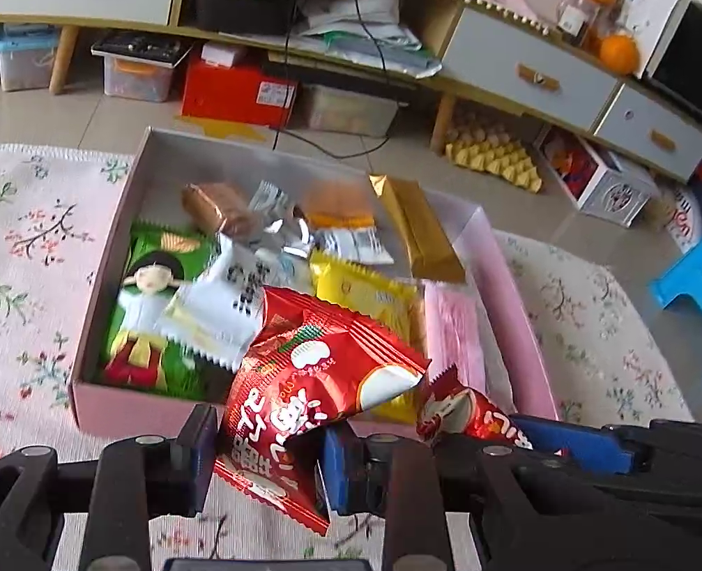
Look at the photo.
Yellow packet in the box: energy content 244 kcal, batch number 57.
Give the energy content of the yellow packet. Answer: 244 kcal
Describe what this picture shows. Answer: A gripper holds a red snack packet in front of an open pink box of assorted wrapped snacks on a floral tablecloth, with a low cabinet and stored items behind.
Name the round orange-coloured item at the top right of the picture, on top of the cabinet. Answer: An orange fruit
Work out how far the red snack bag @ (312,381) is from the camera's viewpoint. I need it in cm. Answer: 13.0 cm.
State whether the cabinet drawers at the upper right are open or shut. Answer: The cabinet drawers are shut.
